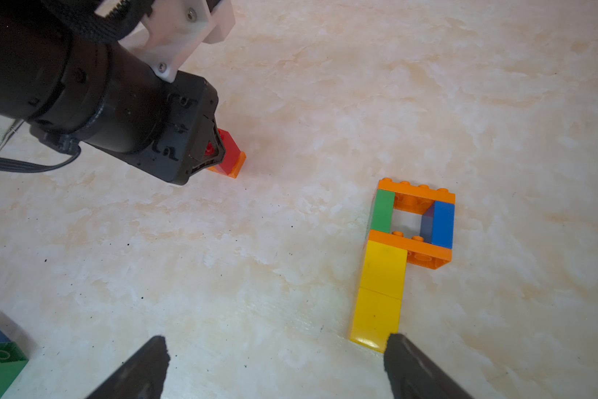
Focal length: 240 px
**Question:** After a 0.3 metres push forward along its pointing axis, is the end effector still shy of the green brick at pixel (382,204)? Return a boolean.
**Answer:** False

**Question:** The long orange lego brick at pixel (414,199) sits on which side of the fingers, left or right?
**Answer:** Right.

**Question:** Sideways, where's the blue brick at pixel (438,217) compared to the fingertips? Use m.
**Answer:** Right: 0.140 metres.

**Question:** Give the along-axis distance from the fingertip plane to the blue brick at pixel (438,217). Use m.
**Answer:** Around 0.125 metres.

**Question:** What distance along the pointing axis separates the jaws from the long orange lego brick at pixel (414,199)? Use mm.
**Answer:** Around 147 millimetres.

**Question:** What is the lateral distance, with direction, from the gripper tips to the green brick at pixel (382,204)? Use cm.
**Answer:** Right: 9.9 centimetres.

